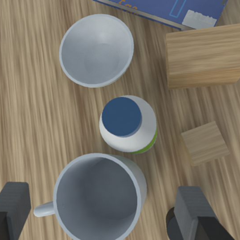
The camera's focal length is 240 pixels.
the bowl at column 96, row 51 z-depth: 31 cm.
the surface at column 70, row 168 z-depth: 21 cm.
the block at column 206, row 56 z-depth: 24 cm.
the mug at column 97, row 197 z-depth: 28 cm.
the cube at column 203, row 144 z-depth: 24 cm.
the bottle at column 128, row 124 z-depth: 18 cm.
